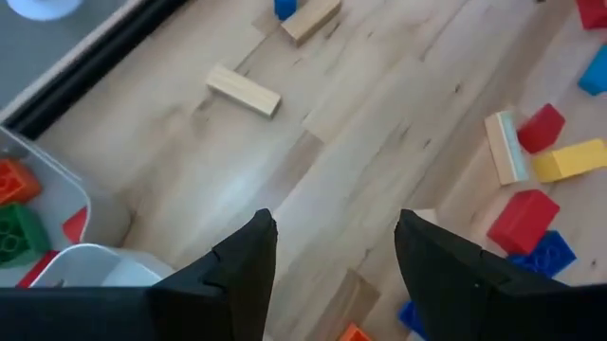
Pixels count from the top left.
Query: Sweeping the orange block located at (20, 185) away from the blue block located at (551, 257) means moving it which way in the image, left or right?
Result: left
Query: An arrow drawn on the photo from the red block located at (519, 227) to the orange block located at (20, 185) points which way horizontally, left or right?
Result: left
